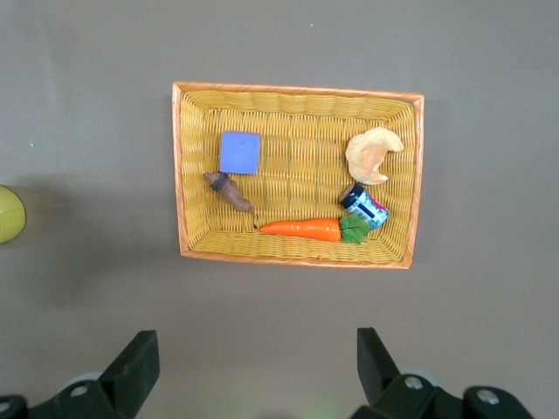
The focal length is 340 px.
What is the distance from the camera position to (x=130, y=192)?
62.0cm

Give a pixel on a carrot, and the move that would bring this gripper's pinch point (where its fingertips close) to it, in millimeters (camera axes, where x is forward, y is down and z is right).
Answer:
(301,229), offset (435, -28, 47)

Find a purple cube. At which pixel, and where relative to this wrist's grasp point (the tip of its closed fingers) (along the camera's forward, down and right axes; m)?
(240, 153), offset (0.374, -0.152, -0.054)

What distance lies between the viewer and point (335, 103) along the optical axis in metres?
0.539

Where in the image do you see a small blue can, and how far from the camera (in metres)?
(364, 207), 0.565 metres

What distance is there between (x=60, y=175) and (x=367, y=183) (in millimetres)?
555

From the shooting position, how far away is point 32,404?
2.293 feet

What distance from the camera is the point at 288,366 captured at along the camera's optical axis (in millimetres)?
671

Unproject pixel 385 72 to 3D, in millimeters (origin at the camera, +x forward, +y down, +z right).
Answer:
(573, -235, 177)

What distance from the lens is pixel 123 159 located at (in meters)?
0.610

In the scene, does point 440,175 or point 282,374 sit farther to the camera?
point 282,374

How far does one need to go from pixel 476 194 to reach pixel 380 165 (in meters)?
0.185

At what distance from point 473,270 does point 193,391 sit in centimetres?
60.2

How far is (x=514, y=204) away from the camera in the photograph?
0.606m

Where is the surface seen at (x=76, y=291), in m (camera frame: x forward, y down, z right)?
(0.655, 0.157, -0.401)

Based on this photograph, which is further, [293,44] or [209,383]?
[209,383]

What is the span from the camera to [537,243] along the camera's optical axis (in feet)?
2.024

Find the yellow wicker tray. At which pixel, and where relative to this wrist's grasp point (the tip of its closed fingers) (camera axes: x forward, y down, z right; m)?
(188, 175), offset (0.396, -0.119, -0.144)

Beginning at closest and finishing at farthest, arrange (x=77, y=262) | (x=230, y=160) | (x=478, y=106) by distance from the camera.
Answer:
(x=230, y=160) → (x=478, y=106) → (x=77, y=262)

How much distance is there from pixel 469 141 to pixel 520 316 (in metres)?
0.353

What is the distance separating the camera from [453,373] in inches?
26.23
